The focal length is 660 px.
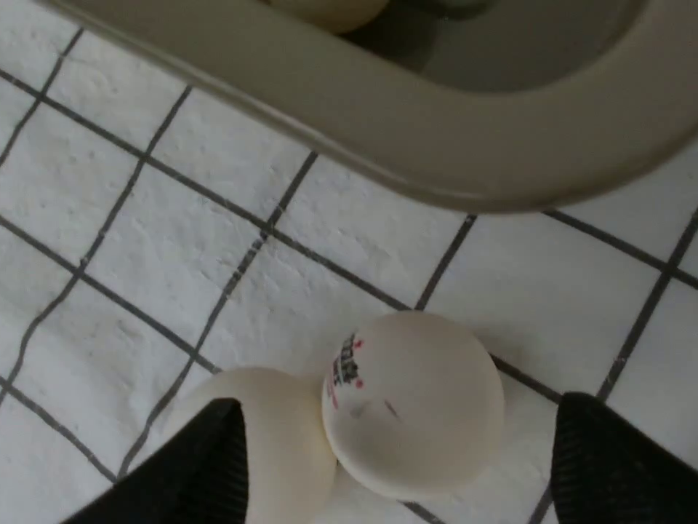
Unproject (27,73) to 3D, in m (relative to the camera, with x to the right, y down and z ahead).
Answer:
(-0.104, -0.061, 0.222)

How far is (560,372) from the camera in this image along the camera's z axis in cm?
15.6

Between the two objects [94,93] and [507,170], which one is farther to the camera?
[94,93]

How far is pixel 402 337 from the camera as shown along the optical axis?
5.31 inches

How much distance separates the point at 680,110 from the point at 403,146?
33 millimetres

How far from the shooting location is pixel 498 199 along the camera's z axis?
0.080 metres

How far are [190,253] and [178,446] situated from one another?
0.329 ft

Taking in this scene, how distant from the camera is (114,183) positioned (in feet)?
0.666

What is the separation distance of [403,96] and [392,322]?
0.211 ft

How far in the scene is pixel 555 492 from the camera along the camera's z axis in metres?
0.113

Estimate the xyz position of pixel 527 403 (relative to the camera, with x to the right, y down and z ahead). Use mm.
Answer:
(43, 34, 156)

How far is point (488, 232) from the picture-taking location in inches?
6.62

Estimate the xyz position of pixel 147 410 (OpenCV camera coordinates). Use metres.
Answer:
(-0.055, 0.041, 0.182)

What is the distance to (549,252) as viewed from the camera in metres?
0.163

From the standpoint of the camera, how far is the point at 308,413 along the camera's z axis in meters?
0.146

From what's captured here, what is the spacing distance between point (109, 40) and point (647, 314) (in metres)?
0.127

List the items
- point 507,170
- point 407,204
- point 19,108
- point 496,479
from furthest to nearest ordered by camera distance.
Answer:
point 19,108, point 407,204, point 496,479, point 507,170

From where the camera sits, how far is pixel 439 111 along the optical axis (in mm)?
84

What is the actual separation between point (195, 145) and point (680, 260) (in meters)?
0.136

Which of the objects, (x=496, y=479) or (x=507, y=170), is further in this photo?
(x=496, y=479)

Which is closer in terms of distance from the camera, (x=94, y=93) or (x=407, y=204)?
(x=407, y=204)

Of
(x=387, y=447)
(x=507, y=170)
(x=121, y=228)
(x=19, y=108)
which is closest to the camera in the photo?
(x=507, y=170)

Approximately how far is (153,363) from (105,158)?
2.61 inches
